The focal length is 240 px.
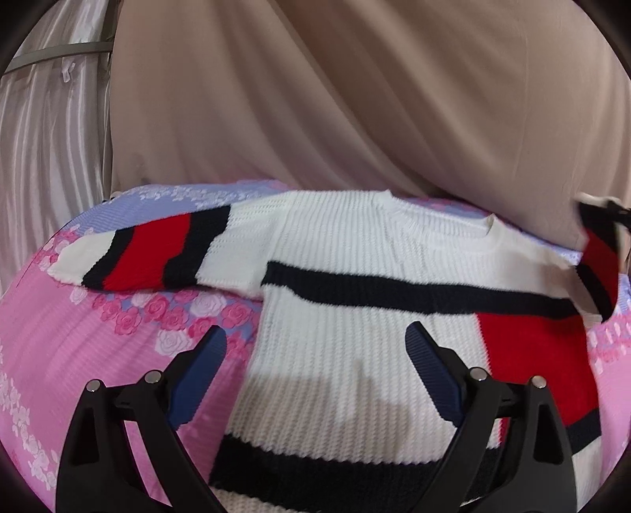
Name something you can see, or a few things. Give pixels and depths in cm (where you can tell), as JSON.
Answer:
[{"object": "white knit sweater", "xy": [355, 316], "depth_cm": 20.9}, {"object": "beige cloth backdrop", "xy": [355, 99], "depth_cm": 33.8}, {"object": "pink floral bedspread", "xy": [59, 336]}, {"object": "pale curtain", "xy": [47, 138]}]

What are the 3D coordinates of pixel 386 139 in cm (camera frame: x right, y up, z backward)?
(12.3, 20.9, -37.9)

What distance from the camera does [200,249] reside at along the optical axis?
0.246 metres

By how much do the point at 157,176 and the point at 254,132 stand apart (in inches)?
9.68

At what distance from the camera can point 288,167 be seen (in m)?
0.462

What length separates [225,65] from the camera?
30.9 centimetres

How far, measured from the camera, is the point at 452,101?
0.266 meters

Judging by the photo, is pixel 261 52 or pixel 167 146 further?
pixel 167 146

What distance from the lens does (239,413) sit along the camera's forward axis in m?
0.133

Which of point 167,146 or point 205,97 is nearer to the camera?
point 205,97

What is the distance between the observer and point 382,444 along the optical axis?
0.123 m

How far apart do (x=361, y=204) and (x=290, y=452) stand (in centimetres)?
29.3

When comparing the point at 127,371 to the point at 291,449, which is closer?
the point at 291,449

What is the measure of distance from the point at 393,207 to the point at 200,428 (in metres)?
0.336

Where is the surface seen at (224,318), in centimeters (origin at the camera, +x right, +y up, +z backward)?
(-8.4, -5.5, -21.0)

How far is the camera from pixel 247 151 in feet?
1.436

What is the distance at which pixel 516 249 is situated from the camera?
29.1 cm

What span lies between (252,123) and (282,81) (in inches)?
4.05
